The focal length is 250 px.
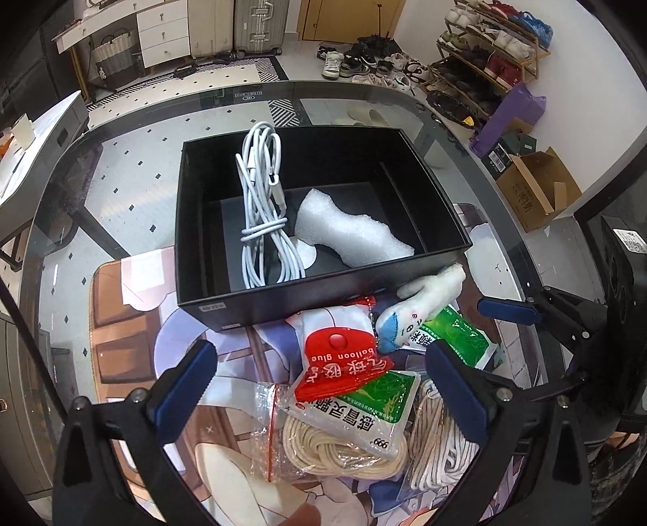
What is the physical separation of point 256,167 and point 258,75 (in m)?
1.40

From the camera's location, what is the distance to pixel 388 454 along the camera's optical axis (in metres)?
0.12

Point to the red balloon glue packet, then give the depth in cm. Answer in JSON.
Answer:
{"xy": [344, 364], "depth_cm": 12.9}

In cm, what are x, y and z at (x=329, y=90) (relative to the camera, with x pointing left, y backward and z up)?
(-1.2, -34.1, 30.3)

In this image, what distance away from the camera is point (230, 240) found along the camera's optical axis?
18.7 cm

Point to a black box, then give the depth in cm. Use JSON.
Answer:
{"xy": [282, 295], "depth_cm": 11.9}

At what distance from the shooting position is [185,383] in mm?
73

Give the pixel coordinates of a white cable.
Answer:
[263, 202]

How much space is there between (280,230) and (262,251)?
22mm

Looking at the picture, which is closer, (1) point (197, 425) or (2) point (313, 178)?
(1) point (197, 425)

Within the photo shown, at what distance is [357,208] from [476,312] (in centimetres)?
15.3

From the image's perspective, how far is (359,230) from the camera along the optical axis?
0.17 m

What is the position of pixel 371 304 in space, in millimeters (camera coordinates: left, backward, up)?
(-34, -170, -25)

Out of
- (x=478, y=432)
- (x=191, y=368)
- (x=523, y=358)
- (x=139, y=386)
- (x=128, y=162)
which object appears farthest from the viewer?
(x=128, y=162)

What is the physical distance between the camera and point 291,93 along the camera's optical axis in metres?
0.32

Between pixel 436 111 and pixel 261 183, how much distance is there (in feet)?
2.90

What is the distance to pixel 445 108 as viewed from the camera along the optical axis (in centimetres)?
79.2

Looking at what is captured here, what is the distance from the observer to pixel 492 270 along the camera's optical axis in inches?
8.98

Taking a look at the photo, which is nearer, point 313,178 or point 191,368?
point 191,368

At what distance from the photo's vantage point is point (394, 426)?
0.427 feet
